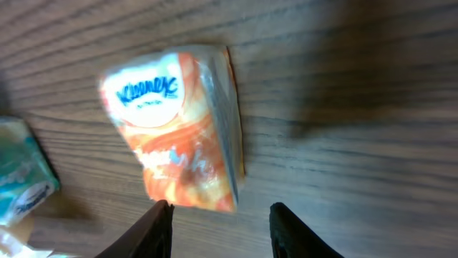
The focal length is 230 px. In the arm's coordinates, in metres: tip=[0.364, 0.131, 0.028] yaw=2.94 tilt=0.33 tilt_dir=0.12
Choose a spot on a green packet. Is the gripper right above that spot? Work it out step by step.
Green packet: at (29, 183)
Going straight down, the gripper lands at: (235, 190)
Gap right in the image: about -0.166 m
Gap up in the image: about -0.050 m, after correcting for the viewing angle (in raw pixels, the point is above the landing spot)
Image right, in the arm's axes = (cos(yaw), sin(yaw)) = (cos(2.94), sin(2.94)) = (-0.980, 0.200)
Image up, in the arm's axes = (-sin(yaw), cos(yaw)) = (-0.200, -0.980)
Move = gap right * image right + gap up * image up = -0.166 * (-0.980, 0.200) + (-0.050) * (-0.200, -0.980) = (0.173, 0.016) m
Goal = tip + move = (0.364, 0.131) + (0.173, 0.016) = (0.537, 0.147) m
Distance to move = sqrt(0.173^2 + 0.016^2) = 0.174 m
Lined up (within 0.02 m)? 0.174 >= 0.02, so no
